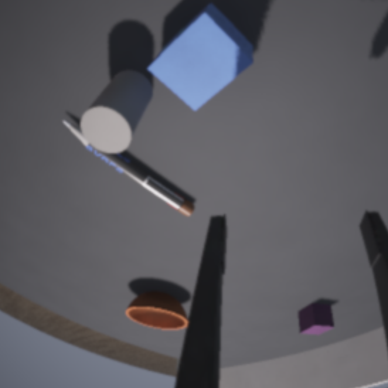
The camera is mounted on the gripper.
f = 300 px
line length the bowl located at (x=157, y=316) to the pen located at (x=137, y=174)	26.5 centimetres
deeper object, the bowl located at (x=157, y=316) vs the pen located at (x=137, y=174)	the bowl
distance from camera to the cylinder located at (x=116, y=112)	13.9 centimetres
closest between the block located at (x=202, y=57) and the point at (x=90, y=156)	the block located at (x=202, y=57)
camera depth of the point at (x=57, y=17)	14.7 centimetres
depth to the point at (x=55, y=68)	17.3 centimetres
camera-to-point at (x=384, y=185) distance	20.5 centimetres
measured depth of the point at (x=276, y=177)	21.4 centimetres
